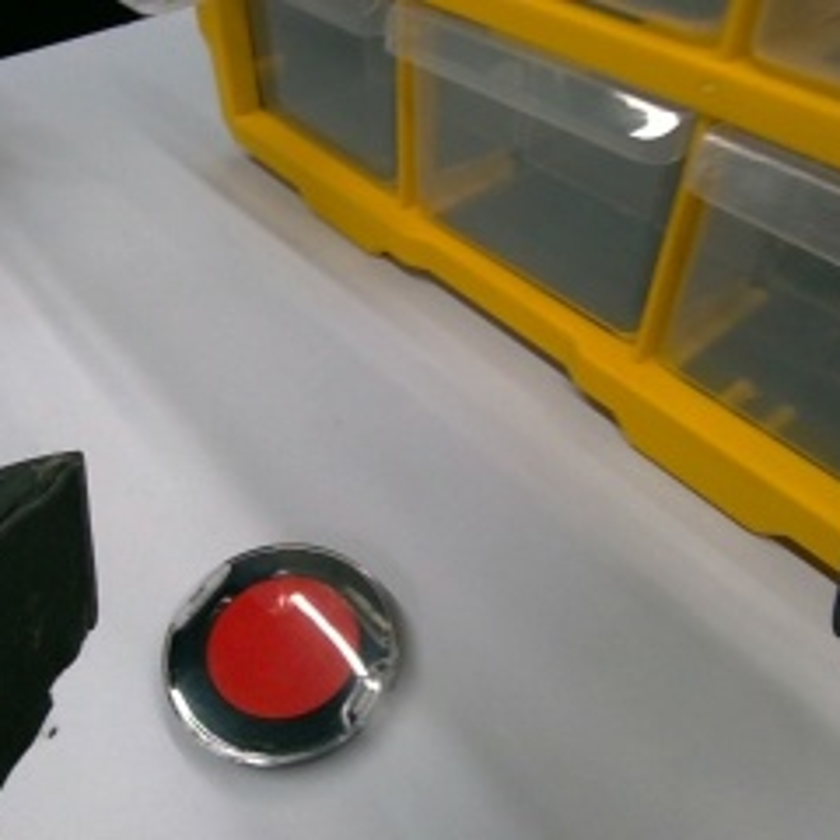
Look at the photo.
Is the round red-and-black disc small enough across to fit a 0.15 meters opening? (yes/no)
yes
Estimate depth: the round red-and-black disc. (in m)
0.207 meters
From where this photo was taken, how far away is the yellow organizer at pixel column 463, row 120, in m?
0.268 meters
